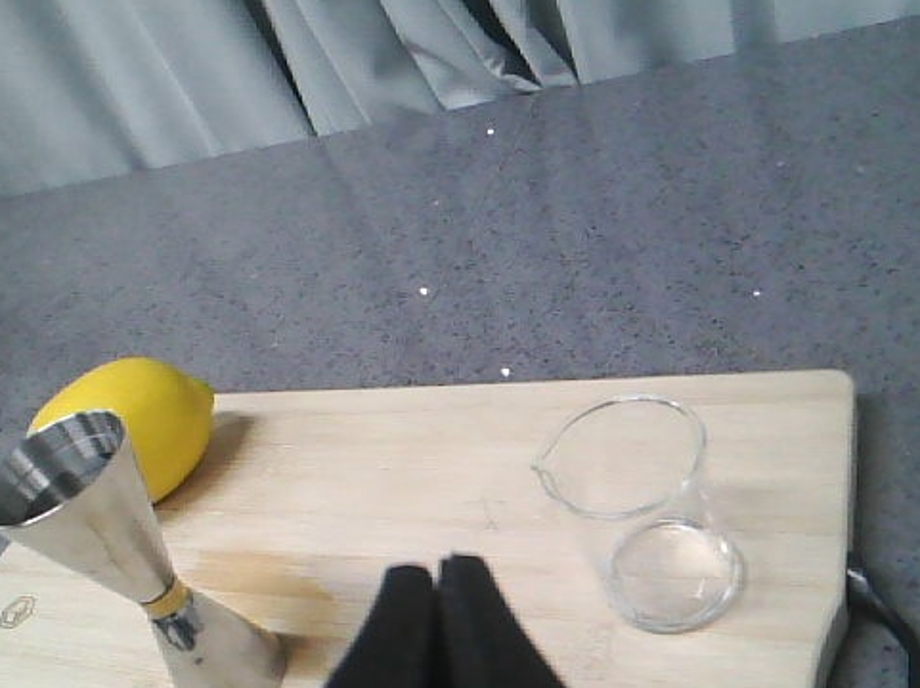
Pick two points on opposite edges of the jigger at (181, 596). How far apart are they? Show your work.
Physical span ≈ 12.3 cm
Edge pixels: (21, 442), (276, 687)
Apparent span = √((276 − 21)² + (687 − 442)²) = 354 px
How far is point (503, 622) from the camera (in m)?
0.096
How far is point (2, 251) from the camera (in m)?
0.842
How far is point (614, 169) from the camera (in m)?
0.561
